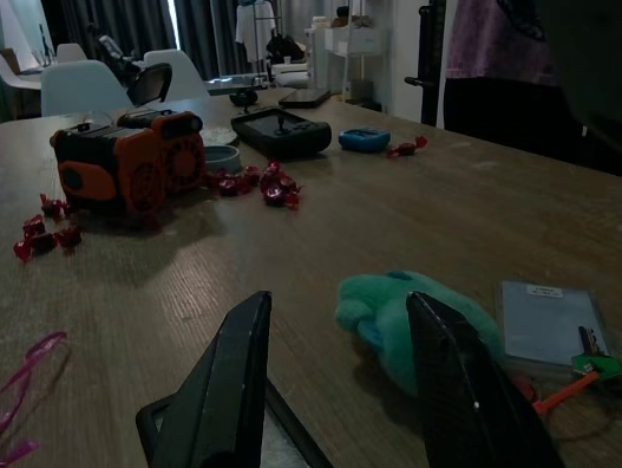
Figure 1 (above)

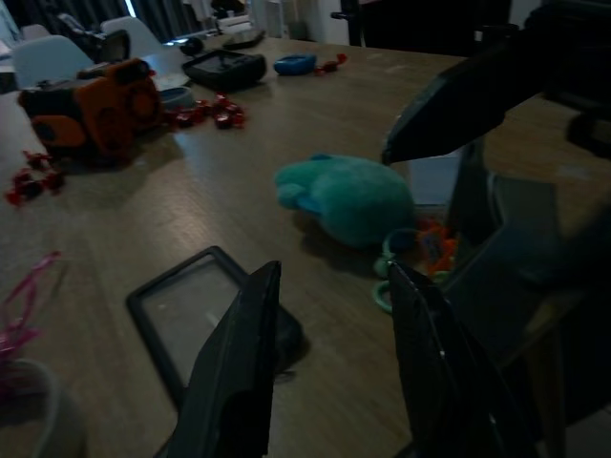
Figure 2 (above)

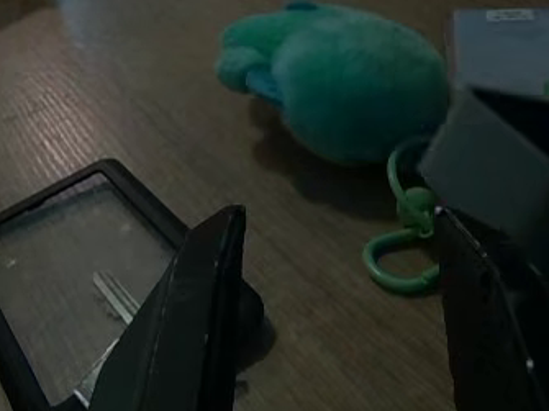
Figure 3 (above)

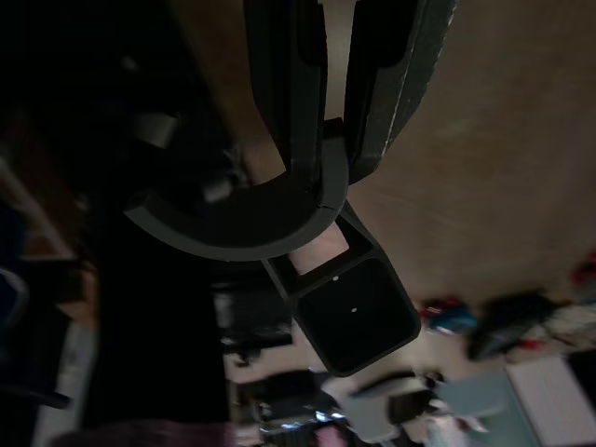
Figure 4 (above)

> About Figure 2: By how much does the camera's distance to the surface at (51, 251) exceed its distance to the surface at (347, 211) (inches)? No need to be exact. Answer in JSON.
{"answer_in": 3}
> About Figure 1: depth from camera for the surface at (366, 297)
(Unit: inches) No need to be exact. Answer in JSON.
{"answer_in": 10}
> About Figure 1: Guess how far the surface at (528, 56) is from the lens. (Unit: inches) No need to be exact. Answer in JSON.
{"answer_in": 37}
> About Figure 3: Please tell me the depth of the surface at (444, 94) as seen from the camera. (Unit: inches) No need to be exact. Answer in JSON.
{"answer_in": 9}
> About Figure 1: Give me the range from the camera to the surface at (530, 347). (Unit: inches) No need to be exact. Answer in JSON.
{"answer_in": 11}
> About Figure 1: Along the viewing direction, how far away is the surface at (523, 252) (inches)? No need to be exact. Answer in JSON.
{"answer_in": 15}
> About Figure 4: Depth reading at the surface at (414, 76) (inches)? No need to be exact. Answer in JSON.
{"answer_in": 3}
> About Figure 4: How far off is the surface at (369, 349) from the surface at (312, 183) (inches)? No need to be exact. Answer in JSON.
{"answer_in": 4}
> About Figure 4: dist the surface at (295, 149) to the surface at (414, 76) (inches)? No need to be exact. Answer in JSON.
{"answer_in": 1}
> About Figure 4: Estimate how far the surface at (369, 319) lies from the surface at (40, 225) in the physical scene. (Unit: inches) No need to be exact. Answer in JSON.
{"answer_in": 38}
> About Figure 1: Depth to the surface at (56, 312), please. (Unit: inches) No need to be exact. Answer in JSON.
{"answer_in": 13}
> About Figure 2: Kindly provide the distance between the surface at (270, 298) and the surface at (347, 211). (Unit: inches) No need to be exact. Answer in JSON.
{"answer_in": 6}
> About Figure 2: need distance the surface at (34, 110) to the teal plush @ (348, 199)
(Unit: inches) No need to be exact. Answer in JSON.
{"answer_in": 16}
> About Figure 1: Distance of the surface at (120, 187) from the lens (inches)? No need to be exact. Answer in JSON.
{"answer_in": 18}
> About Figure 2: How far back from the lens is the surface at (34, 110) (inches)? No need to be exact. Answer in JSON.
{"answer_in": 17}
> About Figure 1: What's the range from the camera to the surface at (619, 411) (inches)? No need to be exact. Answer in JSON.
{"answer_in": 9}
